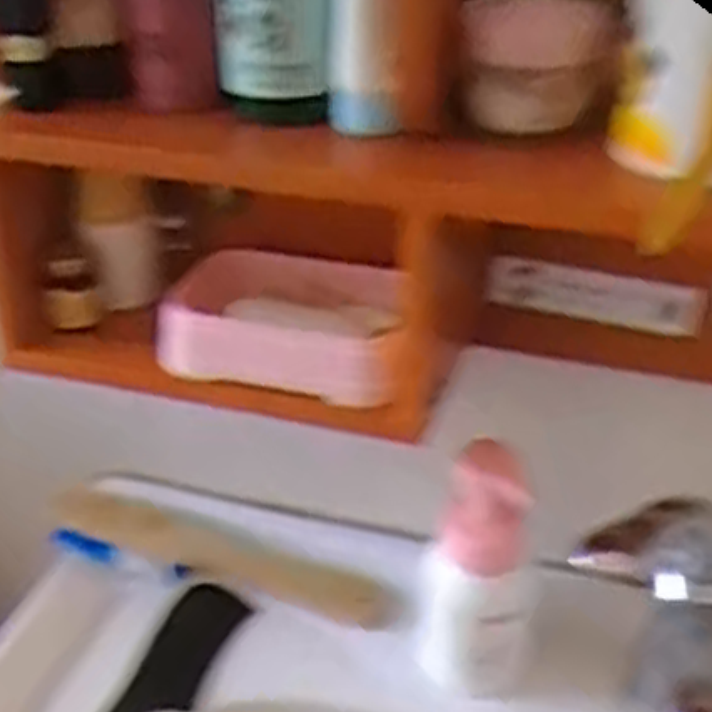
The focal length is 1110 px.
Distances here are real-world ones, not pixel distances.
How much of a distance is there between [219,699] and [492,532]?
20.0cm

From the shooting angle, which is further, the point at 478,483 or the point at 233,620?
the point at 233,620

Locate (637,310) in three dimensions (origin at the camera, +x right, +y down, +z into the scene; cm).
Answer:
(15.2, -2.5, 60.9)

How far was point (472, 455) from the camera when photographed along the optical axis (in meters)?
0.635

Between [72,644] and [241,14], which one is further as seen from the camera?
[72,644]

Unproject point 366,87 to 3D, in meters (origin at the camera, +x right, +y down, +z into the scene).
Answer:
(0.005, -0.128, 0.531)

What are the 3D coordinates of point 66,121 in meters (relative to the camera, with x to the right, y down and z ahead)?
(-0.150, -0.121, 0.568)

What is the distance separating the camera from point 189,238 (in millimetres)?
668

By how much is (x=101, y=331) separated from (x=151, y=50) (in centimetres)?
17.0

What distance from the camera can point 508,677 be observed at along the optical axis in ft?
2.222

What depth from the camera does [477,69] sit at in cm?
51.8

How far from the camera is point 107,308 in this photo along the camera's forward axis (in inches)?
25.86

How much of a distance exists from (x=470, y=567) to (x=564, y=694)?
9.8cm

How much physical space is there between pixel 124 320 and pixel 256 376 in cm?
11.7

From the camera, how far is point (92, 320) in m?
0.649

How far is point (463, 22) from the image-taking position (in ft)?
1.730

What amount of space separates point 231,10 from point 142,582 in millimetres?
385

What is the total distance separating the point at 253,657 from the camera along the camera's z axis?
0.706m

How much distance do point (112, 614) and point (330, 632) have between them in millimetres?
142

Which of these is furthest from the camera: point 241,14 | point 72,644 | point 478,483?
point 72,644

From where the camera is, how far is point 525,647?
2.196 ft

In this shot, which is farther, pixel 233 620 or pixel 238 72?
pixel 233 620

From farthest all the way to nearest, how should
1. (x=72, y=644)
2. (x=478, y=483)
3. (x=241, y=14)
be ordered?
(x=72, y=644)
(x=478, y=483)
(x=241, y=14)
